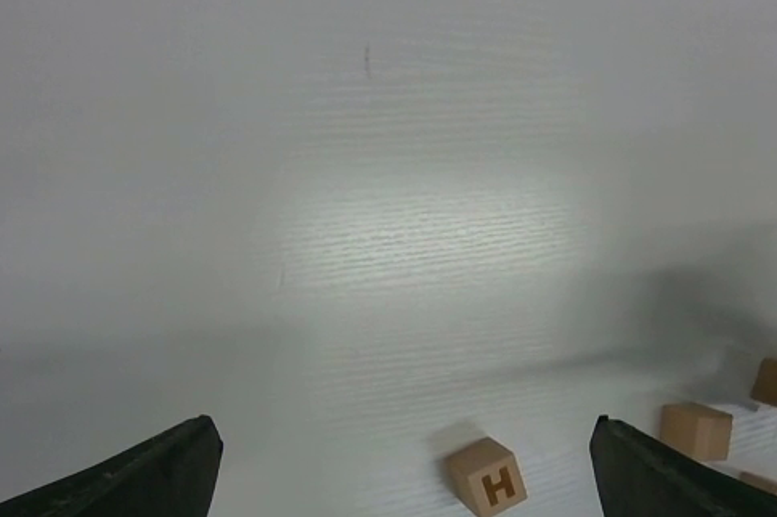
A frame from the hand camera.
Listing the plain wood block at pixel (697,429) and the small light-brown wooden cube at pixel (485,477) by position from left to right, someone accidentally reversed the order. Which ended up last, the small light-brown wooden cube at pixel (485,477) or the plain wood block at pixel (697,429)?

the small light-brown wooden cube

Should a planner that only sees the left half of the picture be able to grasp the plain wood block at pixel (697,429)?

no

